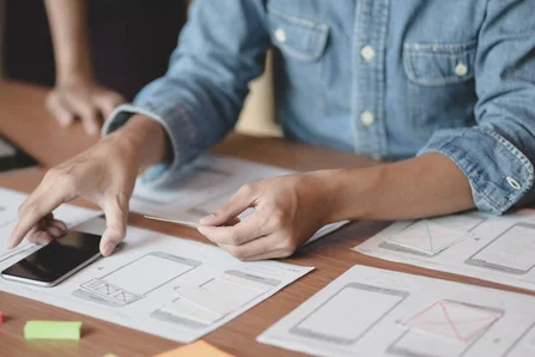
Prompt: What distance is the black smartphone from the camera at in meters?
Response: I'd estimate 1.41 meters.

Prompt: please estimate depth for the paper wireframe sketch at pixel x=157, y=285
Answer in meters.
Response: Roughly 1.36 meters from the viewpoint.

Prompt: What's nearer the camera in this picture, the green sticky note at pixel x=53, y=330 or the shirt cuff at pixel x=486, y=165?
Response: The nearer one is the green sticky note.

Prompt: How far away does the surface at x=271, y=201 sit from the point where this was shot in meters?
Response: Around 1.41 meters.

Prompt: is the surface at x=516, y=218 closer than 3 meters to the camera
Response: Yes.

